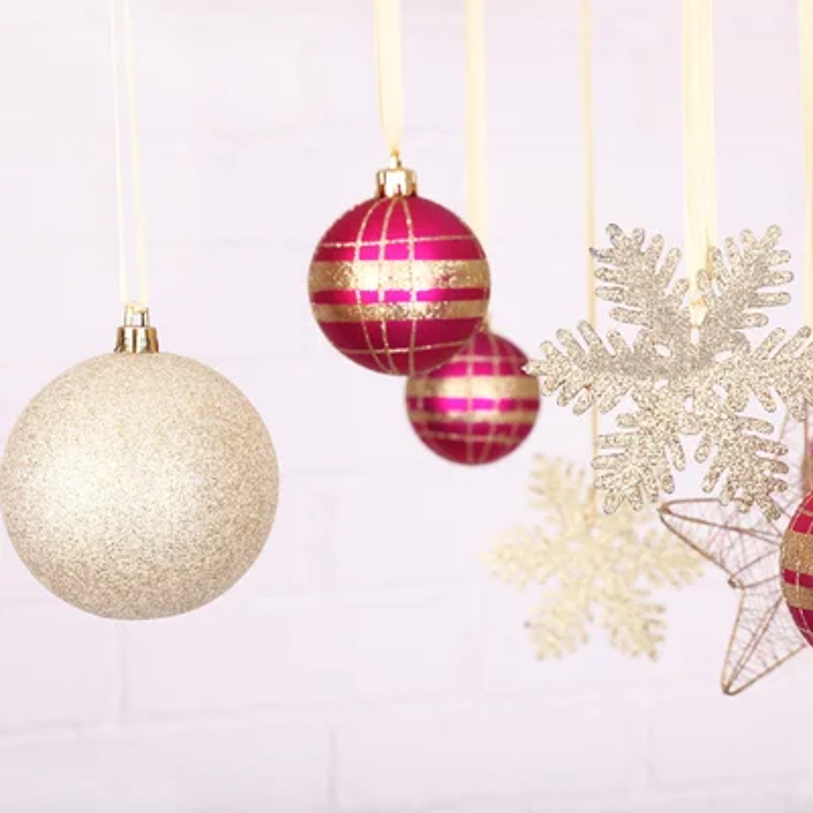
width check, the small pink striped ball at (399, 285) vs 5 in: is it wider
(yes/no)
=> No
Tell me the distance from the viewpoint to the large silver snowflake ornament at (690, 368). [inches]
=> 29.0
